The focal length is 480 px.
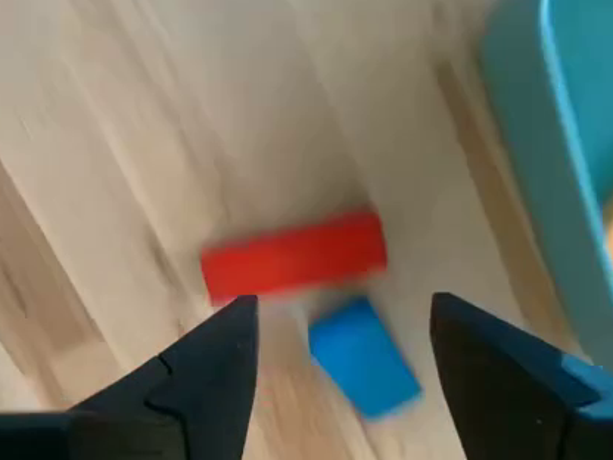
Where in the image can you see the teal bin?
(591,186)

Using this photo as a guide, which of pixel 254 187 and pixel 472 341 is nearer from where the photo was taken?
pixel 472 341

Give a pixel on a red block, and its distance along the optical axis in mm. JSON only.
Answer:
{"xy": [295, 257], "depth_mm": 196}

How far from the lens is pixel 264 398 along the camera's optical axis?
0.23 metres

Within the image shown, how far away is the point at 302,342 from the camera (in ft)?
0.73

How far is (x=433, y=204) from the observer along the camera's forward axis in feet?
0.69

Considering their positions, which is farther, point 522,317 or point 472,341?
point 522,317

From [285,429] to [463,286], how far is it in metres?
0.11

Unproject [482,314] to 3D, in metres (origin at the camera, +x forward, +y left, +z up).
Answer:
(0.093, -0.034, -0.017)

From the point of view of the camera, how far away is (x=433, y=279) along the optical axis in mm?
218

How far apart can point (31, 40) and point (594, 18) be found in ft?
0.74

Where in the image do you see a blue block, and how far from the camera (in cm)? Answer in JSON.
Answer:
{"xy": [363, 351], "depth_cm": 20.1}

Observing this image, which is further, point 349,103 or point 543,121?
point 349,103

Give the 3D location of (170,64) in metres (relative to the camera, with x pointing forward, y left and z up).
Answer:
(0.192, 0.055, 0.067)

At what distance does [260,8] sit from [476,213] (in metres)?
0.13

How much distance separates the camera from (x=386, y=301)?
220 mm

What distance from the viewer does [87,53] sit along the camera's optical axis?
0.19 m

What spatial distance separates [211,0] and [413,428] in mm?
214

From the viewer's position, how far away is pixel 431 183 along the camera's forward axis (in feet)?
0.68

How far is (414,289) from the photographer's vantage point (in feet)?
0.72
